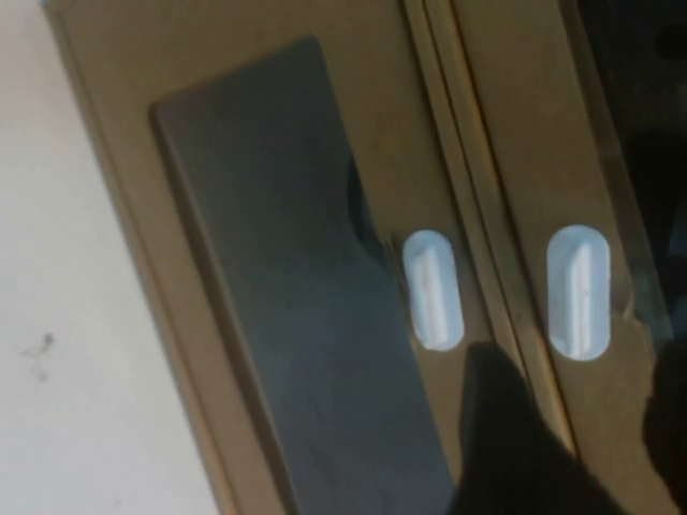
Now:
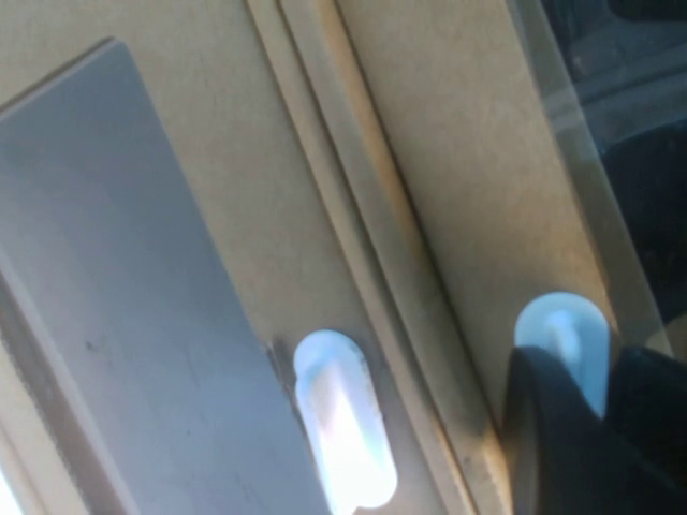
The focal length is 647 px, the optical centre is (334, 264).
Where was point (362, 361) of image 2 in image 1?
[450, 249]
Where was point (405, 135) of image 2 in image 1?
[496, 104]
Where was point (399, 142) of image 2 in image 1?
[492, 108]
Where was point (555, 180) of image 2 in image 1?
[587, 137]
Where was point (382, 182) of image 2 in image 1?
[479, 133]
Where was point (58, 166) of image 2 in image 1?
[252, 114]
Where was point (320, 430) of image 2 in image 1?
[420, 293]
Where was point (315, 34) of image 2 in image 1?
[447, 39]
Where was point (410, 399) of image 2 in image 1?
[481, 275]
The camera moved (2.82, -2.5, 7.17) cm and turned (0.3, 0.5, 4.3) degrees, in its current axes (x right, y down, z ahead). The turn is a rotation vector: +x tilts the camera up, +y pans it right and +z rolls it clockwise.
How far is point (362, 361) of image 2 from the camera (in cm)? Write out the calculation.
Match in image 1: (450, 249)
Lens distortion: small
Without the rotation = (450, 249) rotated by (-0.3, -0.5, -4.3) degrees = (443, 244)
Parallax in y = 244 - 361 = -117 px
Pixels from centre = 244 - 264 = -20 px
Depth = (focal length · move down - pixels from centre · move ahead) / parallax = (647 · (-2.5) - (-20) · 7.17) / (-117) = (-1617.5 - (-143.4)) / (-117) = -1474.1 / (-117) = 12.6 cm
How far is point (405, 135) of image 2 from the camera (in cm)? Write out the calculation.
Match in image 1: (496, 104)
Lens distortion: small
Without the rotation = (496, 104) rotated by (-0.3, -0.5, -4.3) degrees = (478, 96)
Parallax in x = 478 - 405 = 73 px
Pixels from centre = 478 - 334 = 144 px
Depth = (focal length · move right - pixels from centre · move ahead) / parallax = (647 · 2.82 - 144 · 7.17) / 73 = (1824.54 - 1032.48) / 73 = 792.06 / 73 = 10.9 cm
